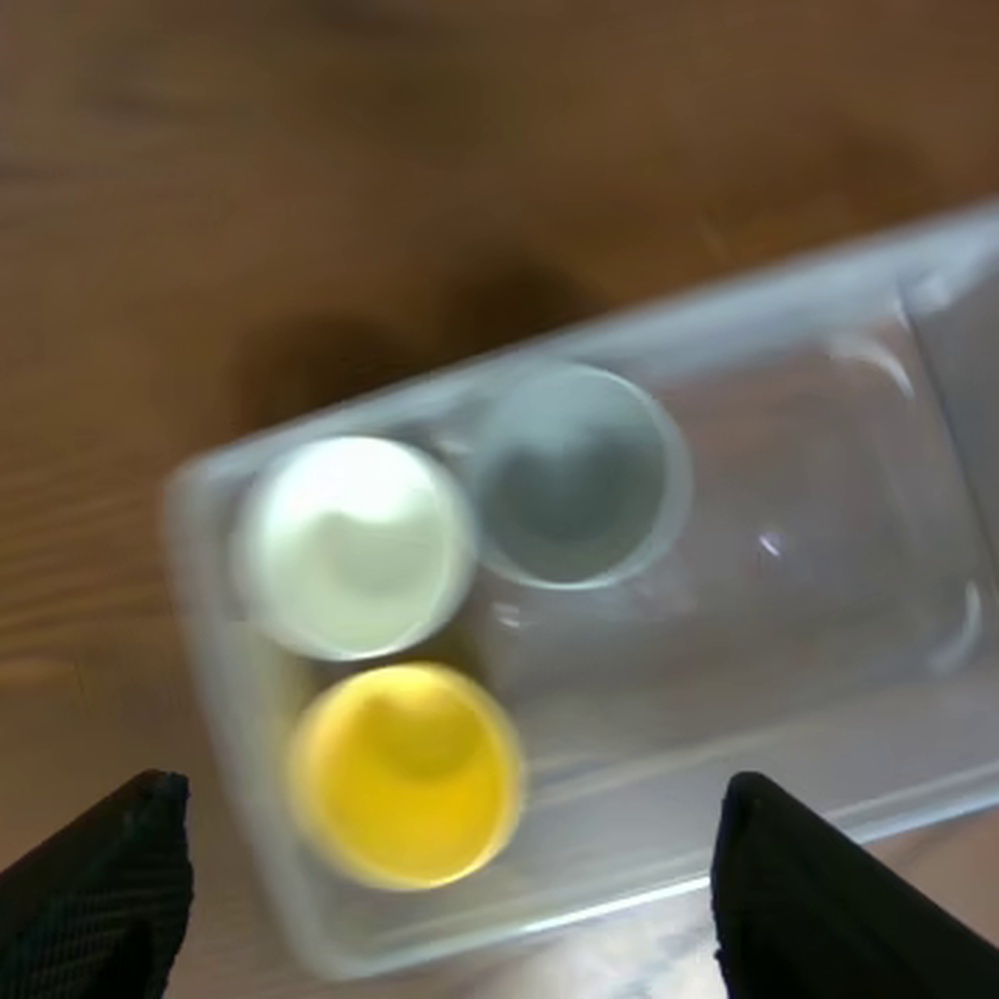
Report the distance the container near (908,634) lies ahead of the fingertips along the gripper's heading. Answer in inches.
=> I'd say 10.1 inches.
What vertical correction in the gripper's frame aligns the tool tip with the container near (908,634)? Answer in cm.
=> The up/down offset of the container near (908,634) from the tool axis, in the gripper's own frame, is 15.4 centimeters down.
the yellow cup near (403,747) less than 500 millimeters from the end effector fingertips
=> Yes
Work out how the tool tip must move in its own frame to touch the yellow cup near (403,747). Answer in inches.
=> It's 0.5 inches to the left, 6.0 inches down and 7.3 inches forward in the gripper's frame.
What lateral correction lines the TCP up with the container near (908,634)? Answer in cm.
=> Around 20.6 centimeters to the right.
